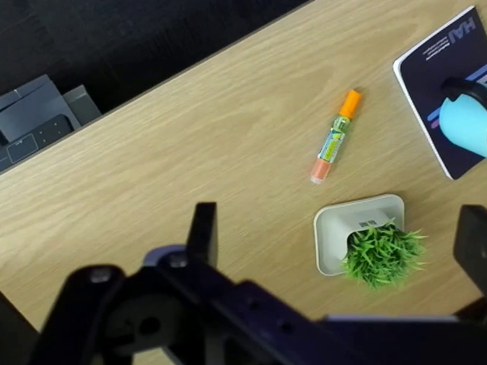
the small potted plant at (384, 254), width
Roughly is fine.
About 10 cm.
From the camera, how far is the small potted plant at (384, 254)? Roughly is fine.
About 58 cm.
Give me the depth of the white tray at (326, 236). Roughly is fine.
About 65 cm.
